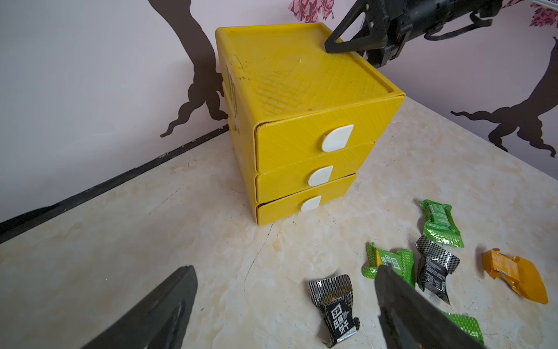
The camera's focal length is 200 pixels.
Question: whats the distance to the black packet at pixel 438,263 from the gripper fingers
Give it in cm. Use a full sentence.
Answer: Distance from the claw tips to the black packet at pixel 438,263 is estimated at 36.3 centimeters.

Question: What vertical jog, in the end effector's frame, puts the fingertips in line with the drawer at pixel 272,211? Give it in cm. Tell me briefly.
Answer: It's 11.6 centimeters down in the gripper's frame.

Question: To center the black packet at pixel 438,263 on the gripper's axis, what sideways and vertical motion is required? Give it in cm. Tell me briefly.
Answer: Move 26.3 centimeters to the right and 19.4 centimeters down.

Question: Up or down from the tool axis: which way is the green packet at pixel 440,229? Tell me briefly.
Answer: It's down.

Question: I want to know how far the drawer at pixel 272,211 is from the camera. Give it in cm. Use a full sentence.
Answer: In this image, the depth of the drawer at pixel 272,211 is roughly 31.7 centimeters.

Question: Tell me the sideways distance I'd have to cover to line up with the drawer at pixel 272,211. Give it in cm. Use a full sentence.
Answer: Taken left-right from the claw, the drawer at pixel 272,211 is located 1.5 centimeters to the left.

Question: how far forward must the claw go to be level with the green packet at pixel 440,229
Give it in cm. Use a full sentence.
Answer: The along-axis distance from the fingertips to the green packet at pixel 440,229 works out to 21.6 centimeters.

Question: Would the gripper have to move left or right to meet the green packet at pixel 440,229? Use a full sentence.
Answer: The green packet at pixel 440,229 is positioned to the gripper's right.

